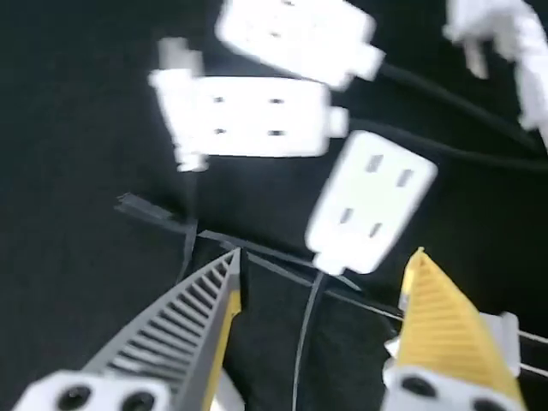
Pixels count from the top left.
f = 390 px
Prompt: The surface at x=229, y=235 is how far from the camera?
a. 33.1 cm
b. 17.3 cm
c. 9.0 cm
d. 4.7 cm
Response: b. 17.3 cm

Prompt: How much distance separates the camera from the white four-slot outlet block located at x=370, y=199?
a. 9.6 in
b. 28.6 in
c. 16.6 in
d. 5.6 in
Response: d. 5.6 in

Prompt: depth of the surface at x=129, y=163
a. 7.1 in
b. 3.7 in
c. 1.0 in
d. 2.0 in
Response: a. 7.1 in

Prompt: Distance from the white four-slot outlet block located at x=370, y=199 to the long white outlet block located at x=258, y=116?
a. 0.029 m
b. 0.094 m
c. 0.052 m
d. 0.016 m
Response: c. 0.052 m

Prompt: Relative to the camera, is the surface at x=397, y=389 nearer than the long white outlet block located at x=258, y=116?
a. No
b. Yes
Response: b. Yes

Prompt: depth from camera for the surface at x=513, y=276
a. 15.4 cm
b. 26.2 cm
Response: a. 15.4 cm

